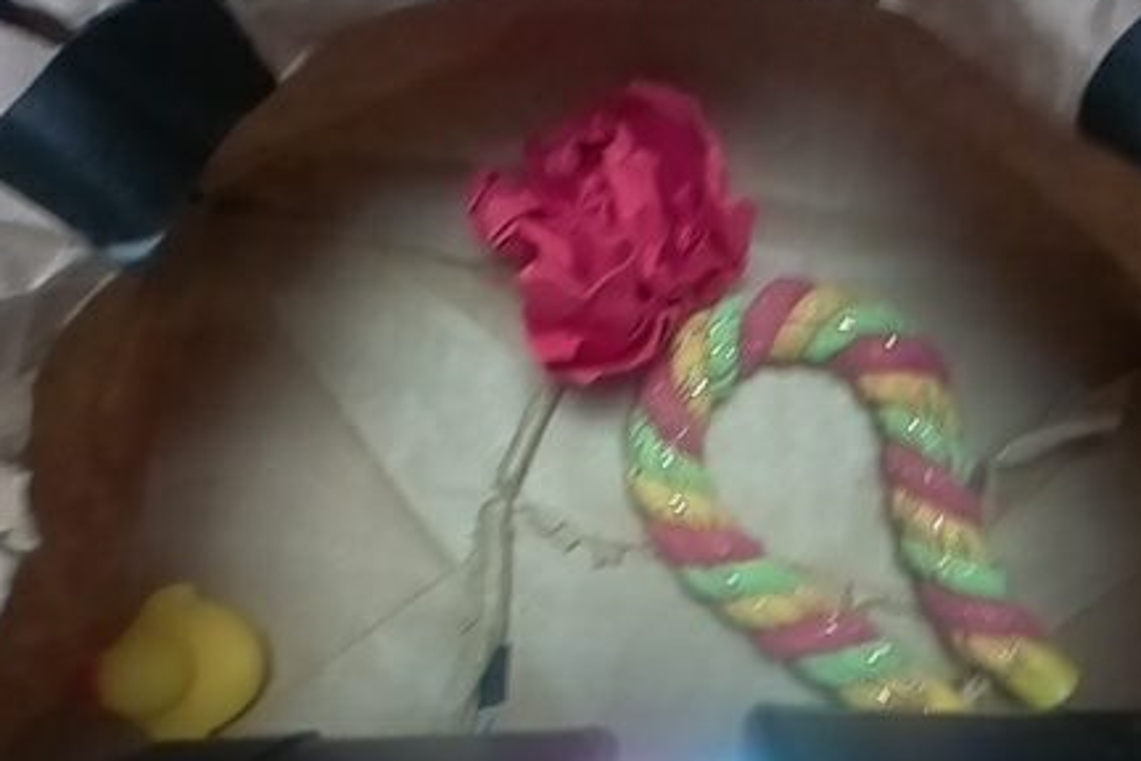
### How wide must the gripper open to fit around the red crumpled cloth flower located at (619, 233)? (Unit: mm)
Just about 47 mm.

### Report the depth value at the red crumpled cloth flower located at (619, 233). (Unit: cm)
About 16.3 cm from the camera.

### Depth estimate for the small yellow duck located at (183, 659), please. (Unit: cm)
Depth: 18.1 cm.

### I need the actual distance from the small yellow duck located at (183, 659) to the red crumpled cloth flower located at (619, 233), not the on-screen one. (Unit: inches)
They're about 5.0 in apart.

